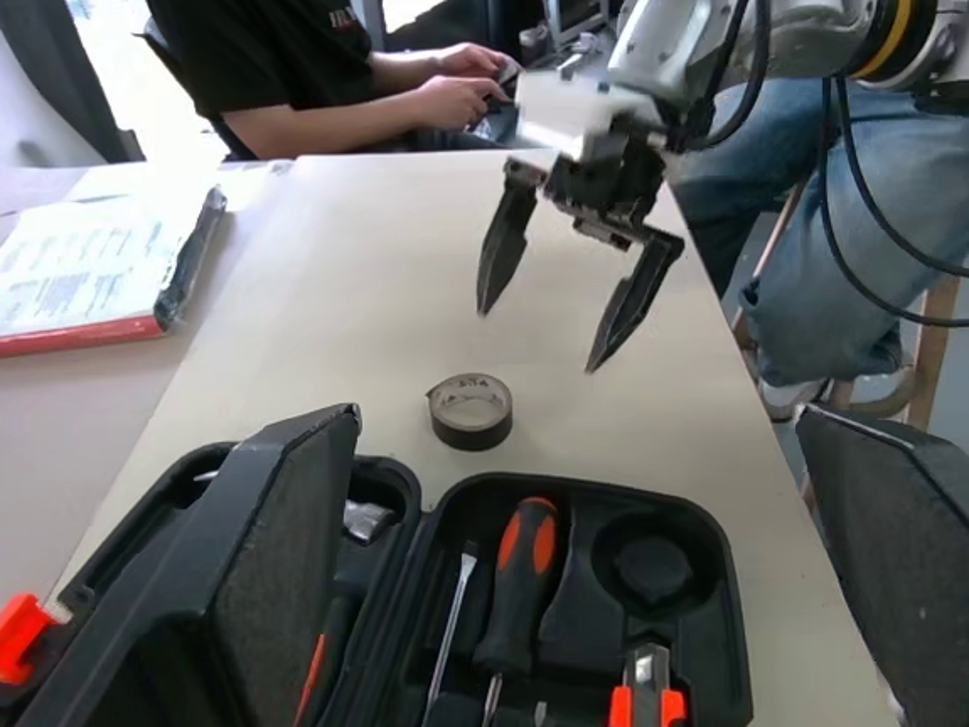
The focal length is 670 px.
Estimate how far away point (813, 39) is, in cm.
33.3
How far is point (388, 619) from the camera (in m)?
0.265
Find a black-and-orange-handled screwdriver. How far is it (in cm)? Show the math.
Location: (528, 547)
Edges: (486, 629), (531, 639)
Size in the image = sqrt((531 - 486)^2 + (639 - 629)^2) = 46 px
True size: about 1.8 cm
Depth = focal length * true size / size in the image = 670 * 1.8 / 46 = 26.2 cm
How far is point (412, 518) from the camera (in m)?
0.301
